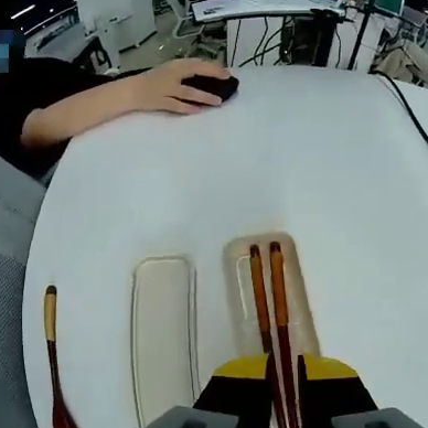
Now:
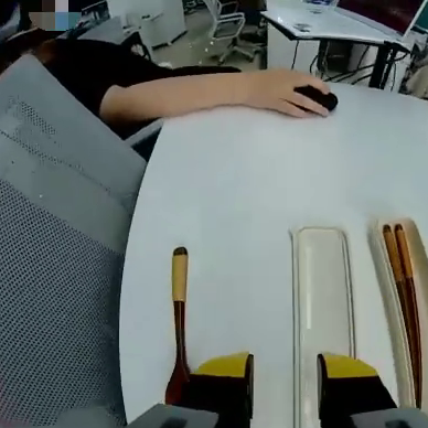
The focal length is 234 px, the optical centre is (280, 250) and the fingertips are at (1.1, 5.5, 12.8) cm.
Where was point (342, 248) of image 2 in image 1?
[188, 280]
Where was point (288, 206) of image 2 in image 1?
[157, 226]
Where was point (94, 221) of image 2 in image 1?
[9, 243]
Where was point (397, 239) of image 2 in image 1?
[270, 265]
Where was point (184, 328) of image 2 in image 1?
[57, 369]
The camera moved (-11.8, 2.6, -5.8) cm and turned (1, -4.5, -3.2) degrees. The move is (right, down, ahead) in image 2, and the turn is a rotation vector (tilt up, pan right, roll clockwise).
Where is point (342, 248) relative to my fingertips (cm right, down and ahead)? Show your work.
Same point in image 1: (188, 280)
Lens distortion: small
With the camera's turn undone = (188, 280) rotated by (-1, 4.5, 3.2) degrees = (207, 279)
Disparity in x = 207 - 342 = -135 px
Pixels from centre = 207 - 280 = -73 px
Depth = (focal length × move right - pixels from centre × move ahead) / disparity = (234 × (-11.8) - (-73) × (-5.8)) / (-135) = (-2761.2 - 423.4) / (-135) = -3184.6 / (-135) = 23.6 cm
Right of the camera = (x - centre x) × depth / focal length = (342 - 280) × 23.6 / 234 = 6.3 cm
Down from the camera = (y - centre y) × depth / focal length = (248 - 250) × 23.6 / 234 = -0.2 cm
From the fingertips = (right, down, depth) - fingertips = (6.3, -0.2, 23.6) - (1.1, 5.5, 12.8) = (5.2, -5.7, 10.8) cm
Would the fingertips close on that exact spot? no
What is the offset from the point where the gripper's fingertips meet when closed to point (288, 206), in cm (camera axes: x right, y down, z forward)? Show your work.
Same point in image 1: (157, 226)
Lens distortion: too large to triangulate
Estimated depth ≈ 24.8 cm
Right of the camera = (x - centre x) × depth / focal length = (288 - 280) × 24.8 / 234 = 0.8 cm
Down from the camera = (y - centre y) × depth / focal length = (206 - 250) × 24.8 / 234 = -4.7 cm
From the fingertips = (right, down, depth) - fingertips = (0.8, -4.7, 24.8) - (1.1, 5.5, 12.8) = (-0.3, -10.2, 12.0) cm
Would the fingertips close on that exact spot? no
